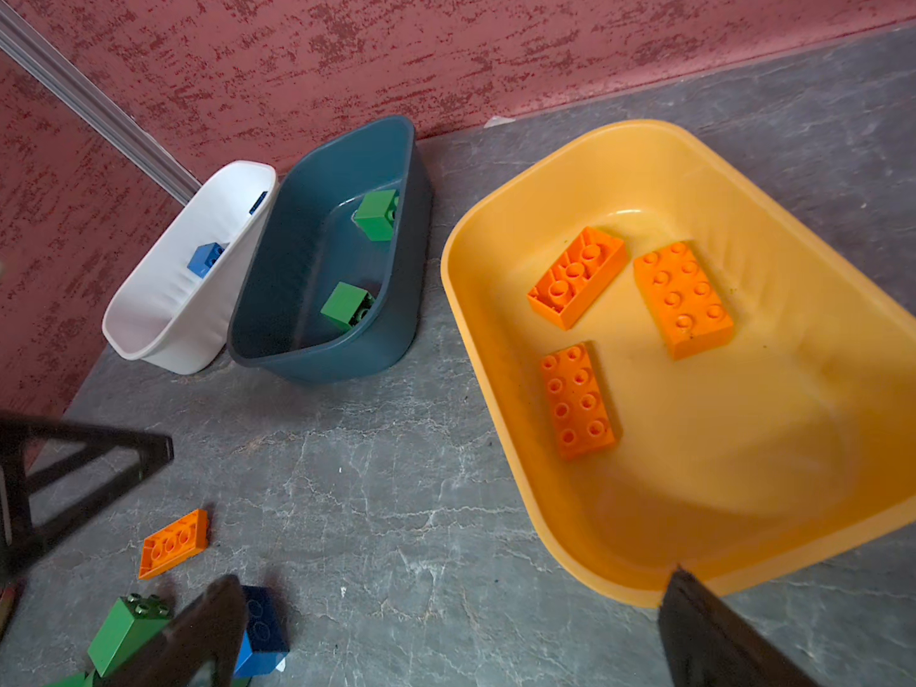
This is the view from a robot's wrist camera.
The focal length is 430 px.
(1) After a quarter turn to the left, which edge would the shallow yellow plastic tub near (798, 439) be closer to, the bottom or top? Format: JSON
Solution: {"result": "top"}
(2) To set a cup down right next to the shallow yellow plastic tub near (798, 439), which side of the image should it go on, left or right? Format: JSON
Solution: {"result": "right"}
